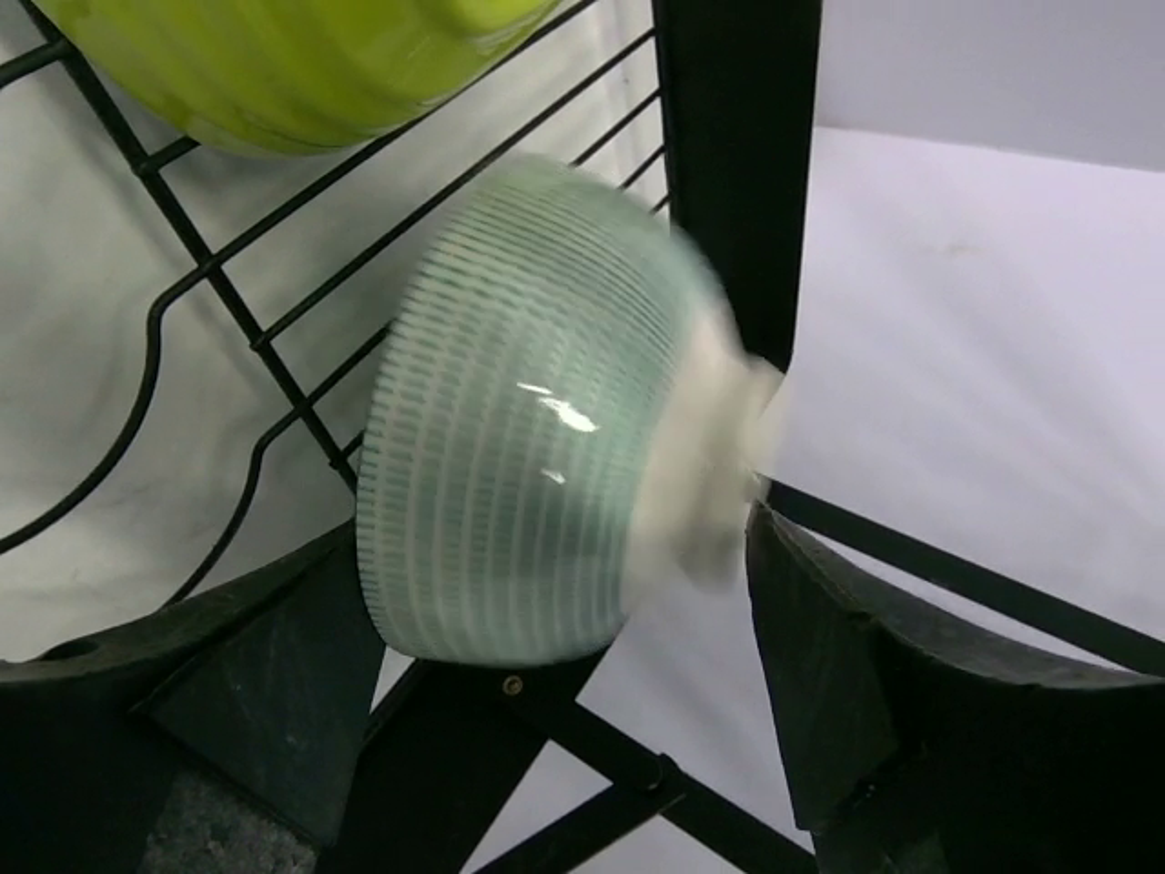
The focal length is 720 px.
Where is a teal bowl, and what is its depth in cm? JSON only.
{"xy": [528, 483], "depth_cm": 11.1}
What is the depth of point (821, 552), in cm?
11.3
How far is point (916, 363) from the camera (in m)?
0.302
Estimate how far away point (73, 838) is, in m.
0.061
